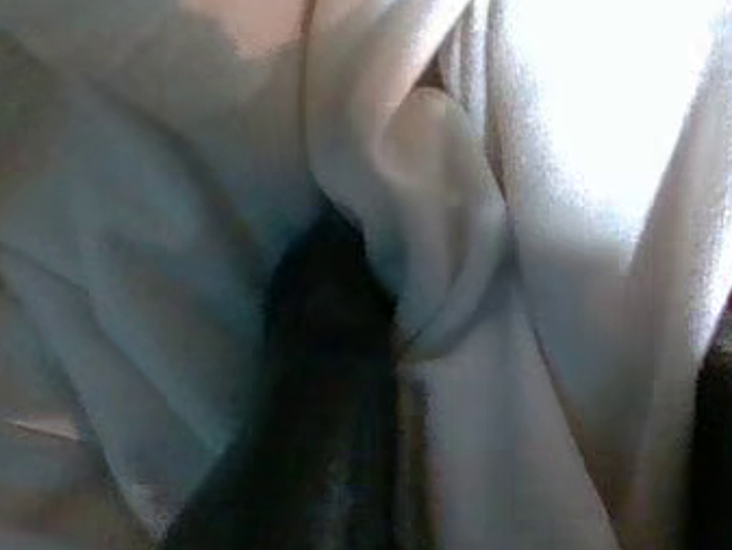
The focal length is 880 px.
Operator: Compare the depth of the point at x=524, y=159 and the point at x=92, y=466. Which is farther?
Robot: The point at x=92, y=466
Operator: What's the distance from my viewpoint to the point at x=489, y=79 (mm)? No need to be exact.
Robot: 78 millimetres
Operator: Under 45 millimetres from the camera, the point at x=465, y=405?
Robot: Nope
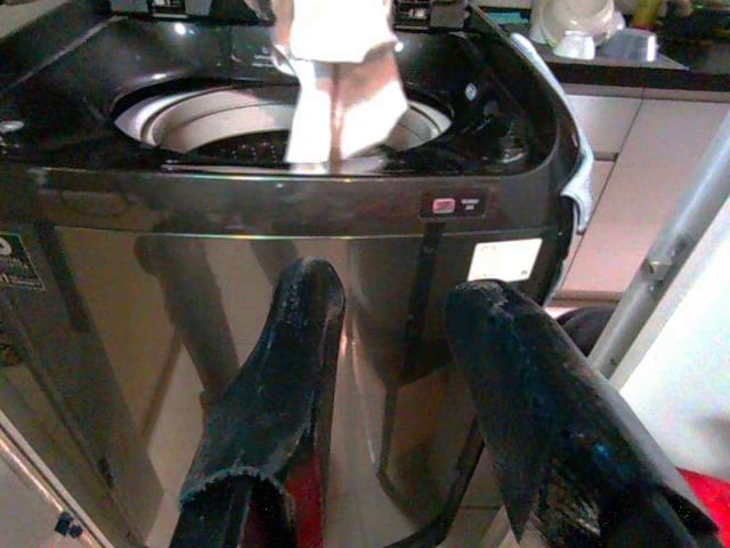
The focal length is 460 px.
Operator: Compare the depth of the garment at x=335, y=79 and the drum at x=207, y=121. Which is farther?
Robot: The drum
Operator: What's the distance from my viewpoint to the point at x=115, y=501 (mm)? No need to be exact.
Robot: 633 millimetres
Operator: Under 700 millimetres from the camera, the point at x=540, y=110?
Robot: Yep
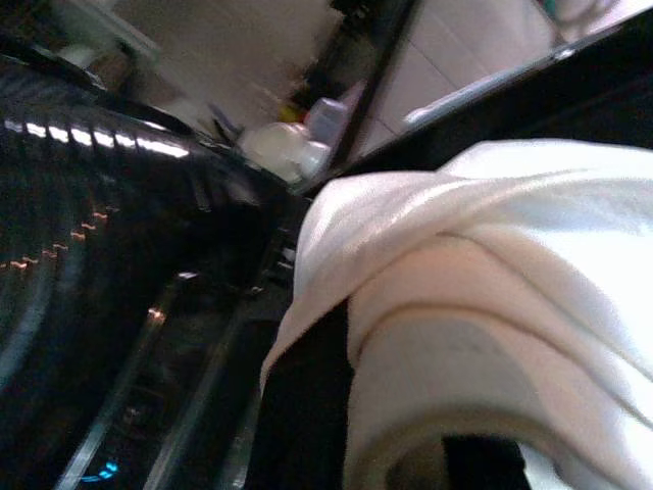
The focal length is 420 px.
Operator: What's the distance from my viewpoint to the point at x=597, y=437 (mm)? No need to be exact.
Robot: 72 millimetres
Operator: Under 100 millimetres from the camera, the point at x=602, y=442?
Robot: Yep
